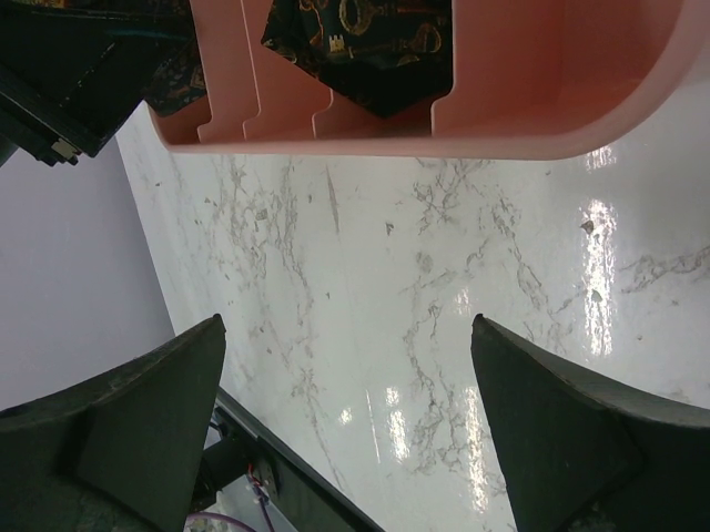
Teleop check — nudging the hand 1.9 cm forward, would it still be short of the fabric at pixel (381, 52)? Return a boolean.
true
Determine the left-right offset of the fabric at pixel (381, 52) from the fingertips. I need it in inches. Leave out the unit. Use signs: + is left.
-0.4
